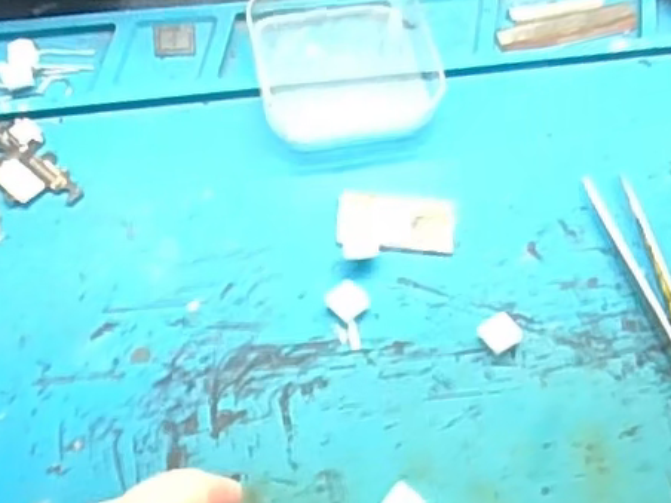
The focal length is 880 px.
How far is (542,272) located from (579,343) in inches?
1.05

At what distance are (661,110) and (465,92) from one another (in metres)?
0.074

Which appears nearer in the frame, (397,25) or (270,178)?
(270,178)

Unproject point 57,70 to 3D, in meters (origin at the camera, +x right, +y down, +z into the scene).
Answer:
(-0.099, -0.064, 0.310)

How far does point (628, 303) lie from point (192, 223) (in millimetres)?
146

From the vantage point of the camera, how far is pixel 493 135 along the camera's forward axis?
31.2cm

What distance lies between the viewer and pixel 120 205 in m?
0.290

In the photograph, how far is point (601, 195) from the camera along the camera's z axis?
0.305 metres

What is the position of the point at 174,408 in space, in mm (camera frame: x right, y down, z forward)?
(-48, 47, 261)

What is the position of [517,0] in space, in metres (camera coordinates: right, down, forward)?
(0.071, -0.098, 0.343)

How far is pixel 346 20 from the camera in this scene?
327 millimetres

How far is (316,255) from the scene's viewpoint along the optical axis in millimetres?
286

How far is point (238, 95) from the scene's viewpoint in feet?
1.031

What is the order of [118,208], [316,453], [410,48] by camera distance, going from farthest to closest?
[410,48] → [118,208] → [316,453]

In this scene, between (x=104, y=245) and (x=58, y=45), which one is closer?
(x=104, y=245)

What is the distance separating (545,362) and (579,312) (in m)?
0.023

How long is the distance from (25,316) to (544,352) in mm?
162

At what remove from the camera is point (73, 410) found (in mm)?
258

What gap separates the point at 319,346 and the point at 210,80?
0.107 meters

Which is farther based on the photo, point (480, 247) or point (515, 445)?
point (480, 247)

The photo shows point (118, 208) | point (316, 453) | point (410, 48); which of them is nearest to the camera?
point (316, 453)

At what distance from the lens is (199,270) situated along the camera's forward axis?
28.1 centimetres

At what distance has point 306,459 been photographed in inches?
10.16
